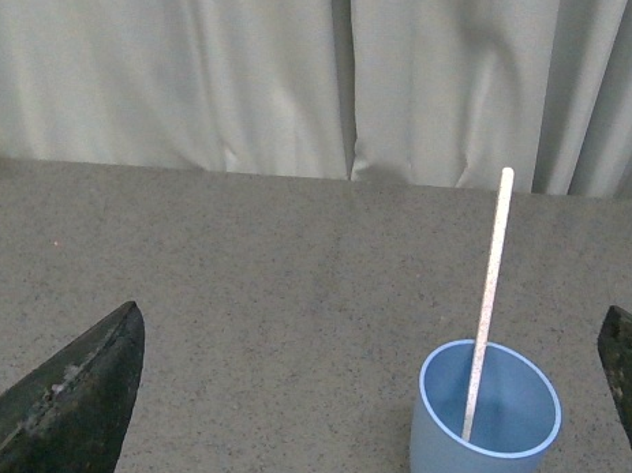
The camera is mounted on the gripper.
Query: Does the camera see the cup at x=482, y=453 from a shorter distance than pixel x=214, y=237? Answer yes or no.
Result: yes
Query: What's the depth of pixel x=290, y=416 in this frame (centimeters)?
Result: 40.3 cm
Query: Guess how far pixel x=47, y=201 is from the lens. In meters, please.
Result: 0.631 m
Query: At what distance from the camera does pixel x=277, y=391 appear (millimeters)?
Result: 421 mm
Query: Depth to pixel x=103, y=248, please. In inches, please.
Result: 22.0 in
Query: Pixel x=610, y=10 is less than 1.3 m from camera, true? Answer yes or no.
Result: yes
